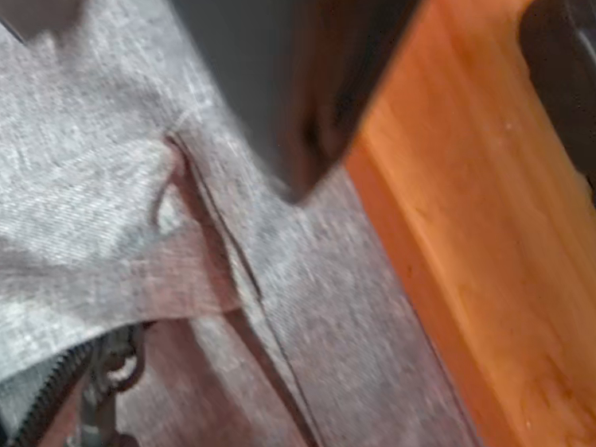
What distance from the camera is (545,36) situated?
0.262 meters

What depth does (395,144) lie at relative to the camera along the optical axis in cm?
25.1

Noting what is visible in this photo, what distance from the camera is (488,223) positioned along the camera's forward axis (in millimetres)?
264

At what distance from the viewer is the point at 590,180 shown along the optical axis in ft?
0.930

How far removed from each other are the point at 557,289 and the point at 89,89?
0.210m

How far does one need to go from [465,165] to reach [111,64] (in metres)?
0.168

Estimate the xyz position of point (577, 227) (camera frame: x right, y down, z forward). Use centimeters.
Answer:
(10.8, -0.1, 28.2)

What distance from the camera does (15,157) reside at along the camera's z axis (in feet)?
0.415

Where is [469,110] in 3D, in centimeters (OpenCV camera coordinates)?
(6.9, -4.8, 27.0)

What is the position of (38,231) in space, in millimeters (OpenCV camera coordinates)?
(-63, 3, 123)

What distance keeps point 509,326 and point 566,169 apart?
7.3 centimetres

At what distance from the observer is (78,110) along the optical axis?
136mm

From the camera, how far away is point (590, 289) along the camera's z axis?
0.279 m

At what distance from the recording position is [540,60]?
27.2 centimetres

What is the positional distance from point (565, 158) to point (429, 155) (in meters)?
0.064

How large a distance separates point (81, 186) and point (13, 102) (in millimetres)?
31

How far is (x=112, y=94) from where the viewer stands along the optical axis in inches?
5.58
